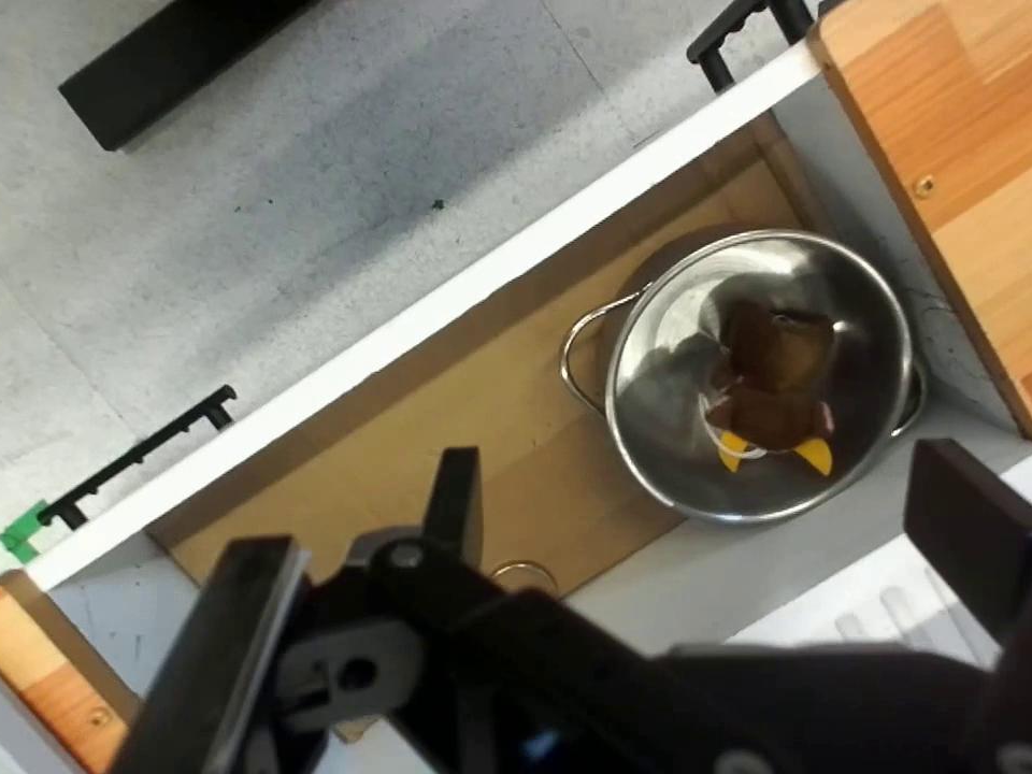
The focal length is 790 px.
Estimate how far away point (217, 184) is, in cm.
82.6
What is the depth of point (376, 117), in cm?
82.1
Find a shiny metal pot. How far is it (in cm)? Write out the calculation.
Position in the image: (777, 267)
Edges: (625, 462), (879, 275)
Size in pixels = sqrt((879 - 625)^2 + (462 - 275)^2) = 315 px
Real size: about 11.9 cm
Distance = focal length * real size / size in pixels = 790 * 11.9 / 315 = 29.8 cm
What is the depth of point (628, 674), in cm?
8.1
